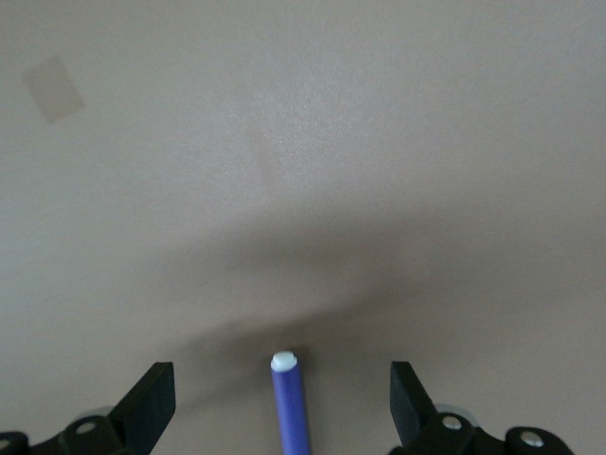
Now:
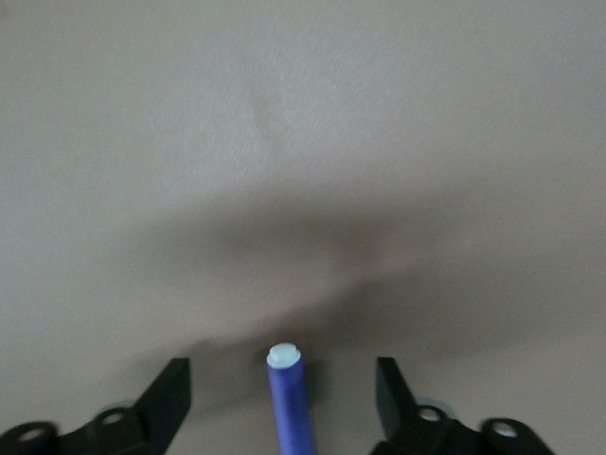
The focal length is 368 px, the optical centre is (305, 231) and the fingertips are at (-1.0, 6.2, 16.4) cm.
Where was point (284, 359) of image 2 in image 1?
[284, 364]
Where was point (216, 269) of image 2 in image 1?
[223, 285]
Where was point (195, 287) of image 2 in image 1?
[205, 299]
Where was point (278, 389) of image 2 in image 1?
[280, 389]
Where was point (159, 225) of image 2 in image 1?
[175, 250]
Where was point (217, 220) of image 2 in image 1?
[224, 245]
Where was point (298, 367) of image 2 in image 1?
[297, 370]
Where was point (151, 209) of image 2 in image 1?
[169, 237]
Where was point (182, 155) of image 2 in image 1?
[193, 193]
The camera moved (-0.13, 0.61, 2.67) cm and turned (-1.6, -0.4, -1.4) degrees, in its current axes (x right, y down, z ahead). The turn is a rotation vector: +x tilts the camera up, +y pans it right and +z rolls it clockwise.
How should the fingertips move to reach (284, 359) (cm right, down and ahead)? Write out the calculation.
In image 1: (284, 364)
Lens distortion: small
Without the rotation = (284, 364) rotated by (1.6, 0.4, 1.4) degrees = (284, 352)
Disparity in y = 352 − 359 = -7 px, too small to triangulate
Depth by eye ≈ 14.9 cm
Right of the camera = (x − centre x) × depth / focal length = (284 − 305) × 14.9 / 368 = -0.9 cm
Down from the camera = (y − centre y) × depth / focal length = (359 − 231) × 14.9 / 368 = 5.2 cm
From the fingertips = (right, down, depth) − fingertips = (-0.9, 5.2, 14.9) − (-1.0, 6.2, 16.4) = (0.1, -1.0, -1.5) cm
Between the fingers? maybe
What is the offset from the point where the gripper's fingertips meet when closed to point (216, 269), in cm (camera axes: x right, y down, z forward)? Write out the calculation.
In image 1: (223, 285)
Lens distortion: small
Without the rotation = (223, 285) rotated by (1.6, 0.4, 1.4) degrees = (225, 272)
Disparity in x = 225 − 216 = 9 px, too small to triangulate
Depth by eye ≈ 15.5 cm
Right of the camera = (x − centre x) × depth / focal length = (216 − 305) × 15.5 / 368 = -3.7 cm
Down from the camera = (y − centre y) × depth / focal length = (269 − 231) × 15.5 / 368 = 1.6 cm
From the fingertips = (right, down, depth) − fingertips = (-3.7, 1.6, 15.5) − (-1.0, 6.2, 16.4) = (-2.7, -4.6, -0.9) cm
Between the fingers? no
